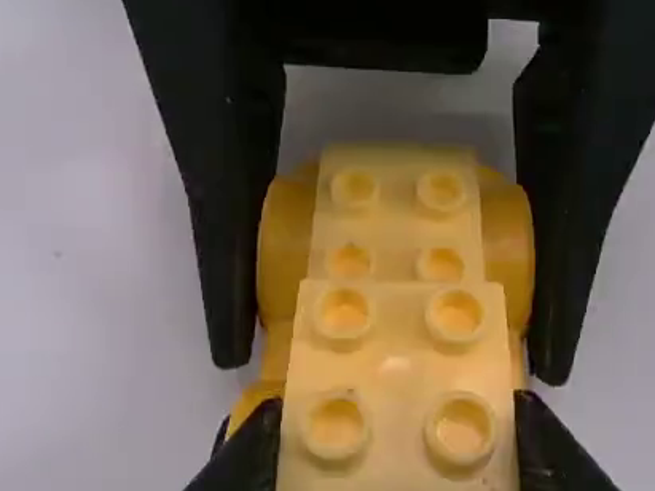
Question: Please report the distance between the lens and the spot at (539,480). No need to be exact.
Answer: 7cm from the camera.

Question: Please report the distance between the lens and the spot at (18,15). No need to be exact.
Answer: 21cm from the camera.

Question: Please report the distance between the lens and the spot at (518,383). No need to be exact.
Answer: 11cm from the camera.

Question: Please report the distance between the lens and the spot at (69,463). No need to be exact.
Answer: 14cm from the camera.

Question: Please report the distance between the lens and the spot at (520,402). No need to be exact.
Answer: 9cm from the camera.

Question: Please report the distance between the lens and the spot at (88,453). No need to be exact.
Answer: 14cm from the camera.

